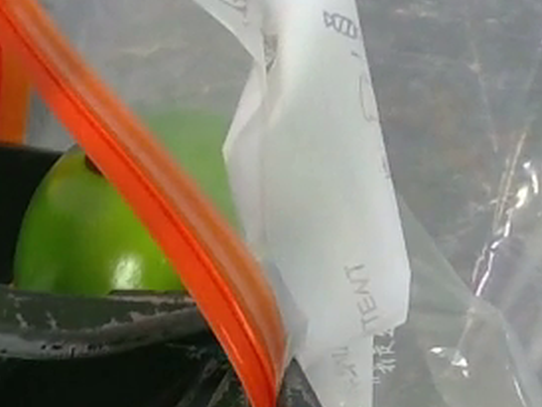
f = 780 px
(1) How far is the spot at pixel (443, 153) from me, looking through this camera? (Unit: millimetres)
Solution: about 317 millimetres
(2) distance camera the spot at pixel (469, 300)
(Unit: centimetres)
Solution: about 30.5 centimetres
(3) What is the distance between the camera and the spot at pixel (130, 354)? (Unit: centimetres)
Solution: about 12.2 centimetres
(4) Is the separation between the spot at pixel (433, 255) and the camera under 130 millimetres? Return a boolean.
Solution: false
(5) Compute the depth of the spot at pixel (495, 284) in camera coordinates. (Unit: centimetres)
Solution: about 30.4 centimetres
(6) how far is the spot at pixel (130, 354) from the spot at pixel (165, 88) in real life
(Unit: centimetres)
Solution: about 24.1 centimetres
